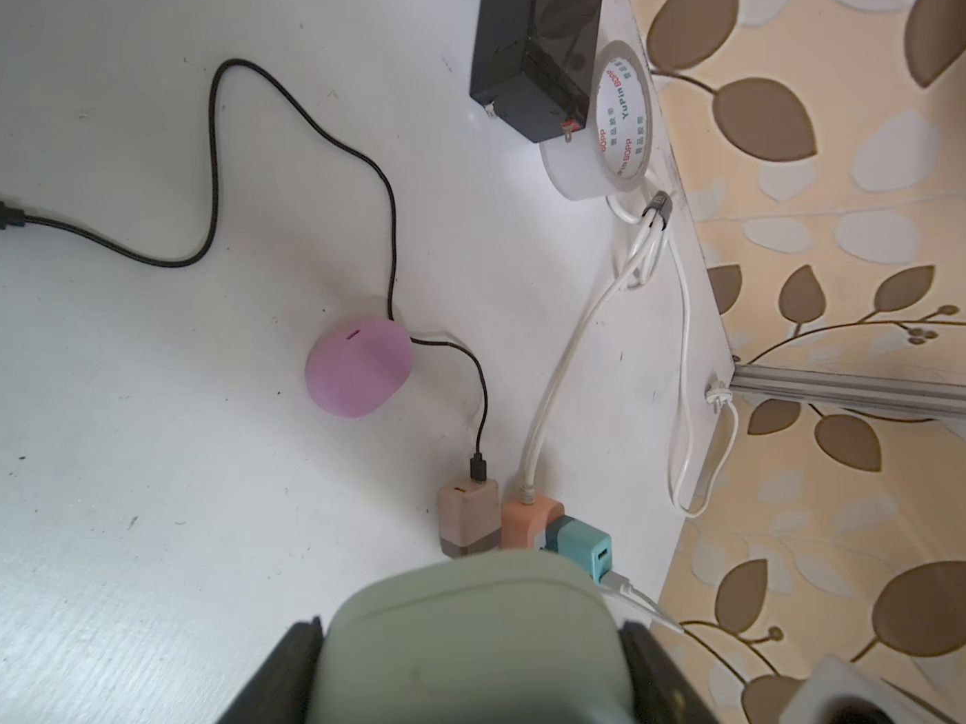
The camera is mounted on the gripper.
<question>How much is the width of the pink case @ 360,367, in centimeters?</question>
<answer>about 5.9 cm</answer>
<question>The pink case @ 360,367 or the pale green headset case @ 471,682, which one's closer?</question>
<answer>the pale green headset case</answer>
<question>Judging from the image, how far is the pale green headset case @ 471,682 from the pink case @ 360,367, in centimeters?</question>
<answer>about 18.2 cm</answer>
